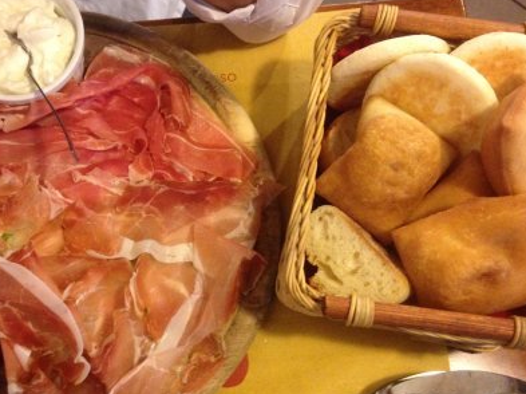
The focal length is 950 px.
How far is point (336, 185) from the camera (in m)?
0.609
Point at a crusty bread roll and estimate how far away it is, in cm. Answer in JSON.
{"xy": [475, 255], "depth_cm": 58.0}
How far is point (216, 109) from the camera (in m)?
0.691
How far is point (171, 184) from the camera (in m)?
0.660
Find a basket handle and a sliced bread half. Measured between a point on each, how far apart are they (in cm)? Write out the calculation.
Basket handle: at (441, 322), depth ≈ 56.5 cm
Sliced bread half: at (351, 260), depth ≈ 60.8 cm
Gap in the image plane ≈ 5.9 cm
Depth gap = 60.8 - 56.5 = 4.3 cm
Total distance = √(gap in the image plane² + depth gap²) = √(5.9² + 4.3²) = 7.3 cm
